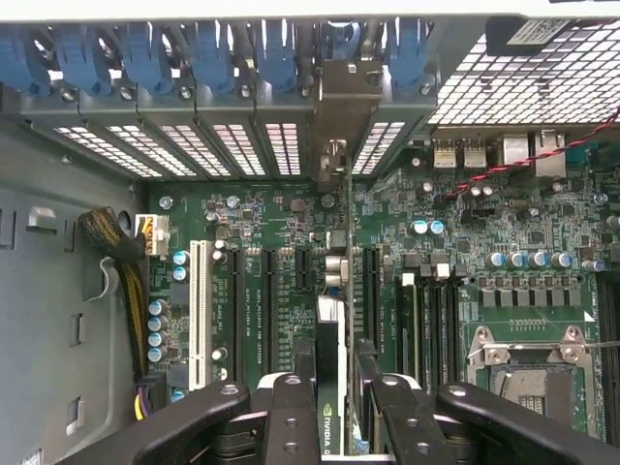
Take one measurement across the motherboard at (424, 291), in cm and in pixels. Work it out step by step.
True size: about 27.2 cm
Edge pixels: (150, 288), (597, 294)
Size in pixels = sqrt((597 - 150)^2 + (294 - 288)^2) = 447 px
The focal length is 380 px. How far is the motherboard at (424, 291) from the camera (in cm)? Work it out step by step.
Distance = focal length * true size / size in pixels = 380 * 27.2 / 447 = 23.1 cm
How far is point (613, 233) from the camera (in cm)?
23.3
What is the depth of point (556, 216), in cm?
23.4
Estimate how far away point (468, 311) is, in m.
0.230
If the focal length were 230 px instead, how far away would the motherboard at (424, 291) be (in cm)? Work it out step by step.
Distance = focal length * true size / size in pixels = 230 * 27.2 / 447 = 14.0 cm
